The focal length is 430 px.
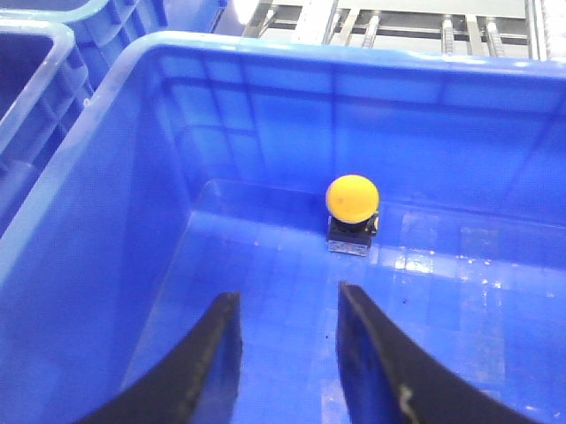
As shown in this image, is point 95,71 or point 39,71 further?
point 95,71

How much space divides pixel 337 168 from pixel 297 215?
0.059m

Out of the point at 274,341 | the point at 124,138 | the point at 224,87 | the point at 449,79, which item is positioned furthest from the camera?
the point at 274,341

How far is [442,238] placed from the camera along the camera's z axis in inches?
14.30

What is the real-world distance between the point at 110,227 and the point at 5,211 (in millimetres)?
58

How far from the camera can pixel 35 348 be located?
23.2 cm

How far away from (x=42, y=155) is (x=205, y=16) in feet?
1.013

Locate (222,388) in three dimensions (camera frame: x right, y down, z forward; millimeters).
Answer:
(-15, 44, 104)

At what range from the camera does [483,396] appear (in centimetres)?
6.8

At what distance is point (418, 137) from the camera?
0.307 metres

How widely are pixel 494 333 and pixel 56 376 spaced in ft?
0.964

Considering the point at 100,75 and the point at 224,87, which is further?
the point at 100,75

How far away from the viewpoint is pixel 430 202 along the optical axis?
0.370 meters

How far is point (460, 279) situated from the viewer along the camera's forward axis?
0.344m

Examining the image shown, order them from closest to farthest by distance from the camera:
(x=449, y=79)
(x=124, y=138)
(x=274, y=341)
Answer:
1. (x=449, y=79)
2. (x=124, y=138)
3. (x=274, y=341)

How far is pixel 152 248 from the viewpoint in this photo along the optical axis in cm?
34.3

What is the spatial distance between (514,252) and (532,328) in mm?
61

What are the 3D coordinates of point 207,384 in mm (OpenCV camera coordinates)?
(-16, 36, 86)

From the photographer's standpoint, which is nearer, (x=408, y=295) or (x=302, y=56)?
(x=302, y=56)

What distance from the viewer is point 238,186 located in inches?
16.19

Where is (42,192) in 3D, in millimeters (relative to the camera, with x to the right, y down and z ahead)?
(-129, -6, 231)

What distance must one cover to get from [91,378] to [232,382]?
21.7 centimetres

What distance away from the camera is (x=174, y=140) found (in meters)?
0.350
